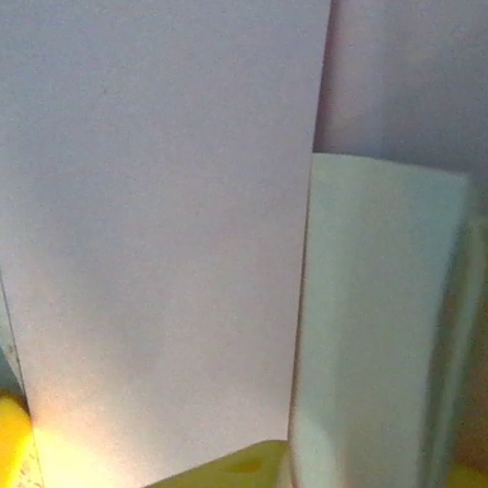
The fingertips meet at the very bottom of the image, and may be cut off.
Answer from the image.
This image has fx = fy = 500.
how much sideways and how much vertical for the gripper to target the envelope @ (154, 213)
Report lengths in centimetres. Answer in a sentence.
Translate 4.0 centimetres to the left and 3.6 centimetres up.
What's the fingertip-to-target distance if the target is the letter @ (377, 327) (centimetres)? Tell me briefly.
3.3 centimetres away.
How far must you still advance to be level with the envelope @ (154, 213) (centimetres)? Tell me briefly.
4.1 centimetres from the fingertips.
